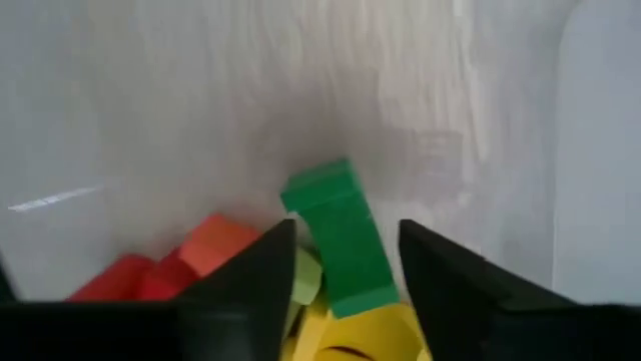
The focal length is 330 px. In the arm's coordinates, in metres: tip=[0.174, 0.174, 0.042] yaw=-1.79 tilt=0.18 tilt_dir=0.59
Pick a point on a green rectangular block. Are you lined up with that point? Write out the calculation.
Green rectangular block: pixel (340, 239)
Going straight down, the gripper lands at: (353, 218)
Gap right in the image ≈ -0.005 m
Gap up in the image ≈ -0.008 m
Image right, in the arm's axes = (cos(yaw), sin(yaw)) = (cos(-1.79), sin(-1.79)) = (-0.217, -0.976)
Image up, in the arm's axes = (-sin(yaw), cos(yaw)) = (0.976, -0.217)
Move = gap right · image right + gap up · image up = -0.005 · (-0.217, -0.976) + (-0.008) · (0.976, -0.217) = (-0.007, 0.007) m
Goal = tip + move = (0.174, 0.174) + (-0.007, 0.007) = (0.167, 0.181) m
Length of the move = √((-0.007)² + 0.007²) = 0.010 m
Lined up (within 0.02 m)? 0.010 < 0.02, so yes
